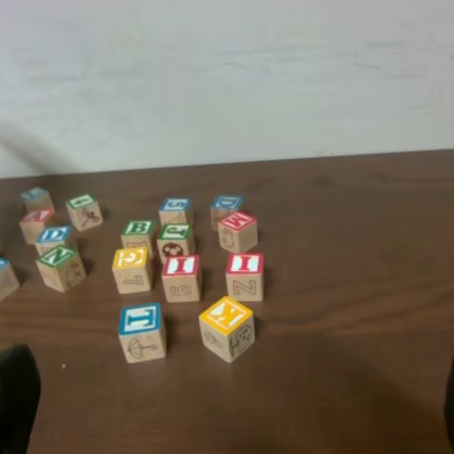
(1) Suppose the yellow block at x=227, y=320 leans over sideways onto the blue block at x=140, y=324. Which side of the yellow block at x=227, y=320 should be propped, left or right, camera's view?
A. left
B. right
Solution: A
(2) In a mirrored, selfie-style preview of this shot, which way from the yellow block at x=227, y=320 is the blue block at x=140, y=324: left or right?
A. right
B. left
Solution: A
